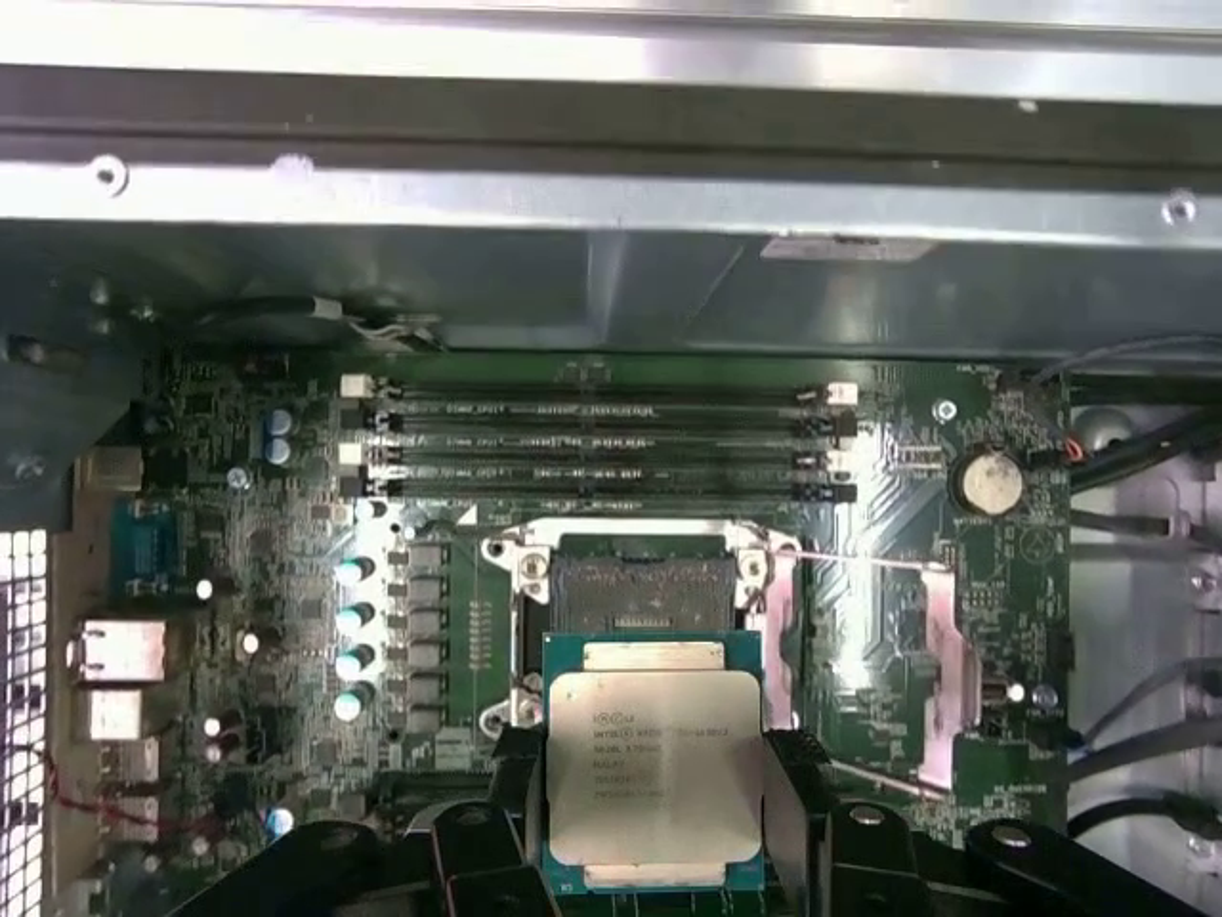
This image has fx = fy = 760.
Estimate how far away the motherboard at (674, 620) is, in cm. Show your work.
Actual size ~ 30.5 cm
Edges: (80, 635), (1066, 611)
Size in the image = sqrt((1066 - 80)**2 + (635 - 611)**2) = 986 px
Depth = focal length * actual size / size in the image = 760 * 30.5 / 986 = 23.5 cm
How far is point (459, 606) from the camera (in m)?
0.243
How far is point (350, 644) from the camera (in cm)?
24.2
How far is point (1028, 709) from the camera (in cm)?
25.0
